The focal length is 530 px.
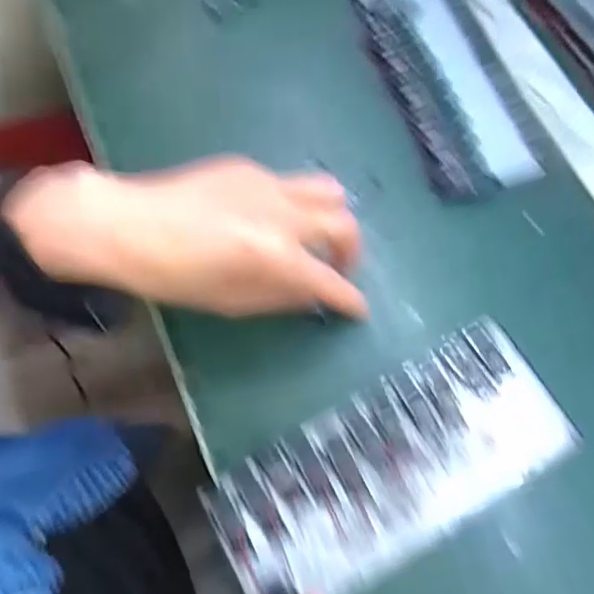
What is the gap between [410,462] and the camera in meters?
0.293

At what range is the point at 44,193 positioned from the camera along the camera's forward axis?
26.0 centimetres

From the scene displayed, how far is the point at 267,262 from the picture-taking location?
0.889 ft

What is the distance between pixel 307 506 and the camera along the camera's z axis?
11.29 inches

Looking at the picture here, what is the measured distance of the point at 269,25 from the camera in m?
0.484

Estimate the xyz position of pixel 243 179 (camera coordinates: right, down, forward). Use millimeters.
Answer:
(-27, -59, 266)

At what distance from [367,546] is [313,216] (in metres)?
0.178

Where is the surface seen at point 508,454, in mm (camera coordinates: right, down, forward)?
(119, 89, 292)

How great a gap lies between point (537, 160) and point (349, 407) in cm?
21.5

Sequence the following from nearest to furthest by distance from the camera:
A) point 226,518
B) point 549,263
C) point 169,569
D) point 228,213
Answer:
point 228,213, point 226,518, point 549,263, point 169,569

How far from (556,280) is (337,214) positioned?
0.167m

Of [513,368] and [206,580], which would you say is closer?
[513,368]

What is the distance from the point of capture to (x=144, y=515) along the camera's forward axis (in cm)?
40.1

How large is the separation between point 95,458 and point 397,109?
0.343 meters

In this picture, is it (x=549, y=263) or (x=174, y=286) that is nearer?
(x=174, y=286)

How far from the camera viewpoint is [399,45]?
0.394m

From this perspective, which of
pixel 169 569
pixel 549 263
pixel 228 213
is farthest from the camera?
pixel 169 569

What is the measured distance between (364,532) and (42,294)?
21.5cm

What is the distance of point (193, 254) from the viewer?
263 millimetres

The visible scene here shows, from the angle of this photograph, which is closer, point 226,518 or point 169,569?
point 226,518

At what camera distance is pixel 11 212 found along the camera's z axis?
0.254 m

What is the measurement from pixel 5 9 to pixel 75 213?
53.1cm

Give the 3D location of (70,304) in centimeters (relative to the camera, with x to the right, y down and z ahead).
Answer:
(-12.4, 0.4, 29.6)
